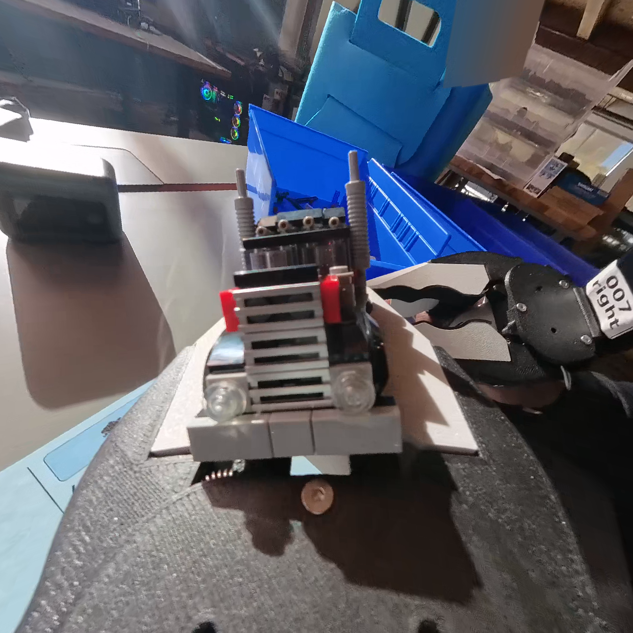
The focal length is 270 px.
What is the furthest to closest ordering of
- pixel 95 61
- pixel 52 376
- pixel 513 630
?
pixel 95 61
pixel 52 376
pixel 513 630

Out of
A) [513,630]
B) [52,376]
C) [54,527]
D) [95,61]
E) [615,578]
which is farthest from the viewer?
[95,61]

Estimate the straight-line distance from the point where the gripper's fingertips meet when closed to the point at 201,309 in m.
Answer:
0.127

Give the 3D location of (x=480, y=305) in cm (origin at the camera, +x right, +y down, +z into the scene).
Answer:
(12.0, -0.8, 19.4)

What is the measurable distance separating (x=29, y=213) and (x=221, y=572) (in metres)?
0.277

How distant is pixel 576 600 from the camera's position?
0.041m

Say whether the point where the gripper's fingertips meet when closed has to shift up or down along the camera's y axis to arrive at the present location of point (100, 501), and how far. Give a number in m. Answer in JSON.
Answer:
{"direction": "down", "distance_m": 0.053}

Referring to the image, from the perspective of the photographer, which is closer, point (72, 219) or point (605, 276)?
point (605, 276)

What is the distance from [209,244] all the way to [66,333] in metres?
0.161

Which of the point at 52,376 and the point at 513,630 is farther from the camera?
the point at 52,376

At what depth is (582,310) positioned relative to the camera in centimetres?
17.4

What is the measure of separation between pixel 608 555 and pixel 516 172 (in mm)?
1616

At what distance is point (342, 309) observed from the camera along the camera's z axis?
66mm

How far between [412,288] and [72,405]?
214mm

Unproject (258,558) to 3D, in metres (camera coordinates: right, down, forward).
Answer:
(-0.009, 0.039, 0.043)

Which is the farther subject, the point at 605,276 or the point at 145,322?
the point at 145,322

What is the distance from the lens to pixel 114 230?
23.4cm

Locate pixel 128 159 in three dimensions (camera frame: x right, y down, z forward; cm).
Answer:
(-25.3, -21.1, 35.7)

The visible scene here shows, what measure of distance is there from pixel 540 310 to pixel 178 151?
0.526m

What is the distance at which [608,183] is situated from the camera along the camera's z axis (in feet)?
12.113

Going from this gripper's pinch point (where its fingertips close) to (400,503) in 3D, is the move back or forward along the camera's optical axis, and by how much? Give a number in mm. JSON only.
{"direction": "back", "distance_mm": 103}

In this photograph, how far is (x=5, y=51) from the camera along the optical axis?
166.8 cm

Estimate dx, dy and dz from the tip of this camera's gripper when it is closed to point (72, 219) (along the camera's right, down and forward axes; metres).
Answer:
(-0.196, -0.061, 0.060)

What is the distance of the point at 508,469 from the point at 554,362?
0.143 metres

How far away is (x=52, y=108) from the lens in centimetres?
192.4

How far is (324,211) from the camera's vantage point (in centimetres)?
9.2

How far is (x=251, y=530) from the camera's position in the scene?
0.151ft
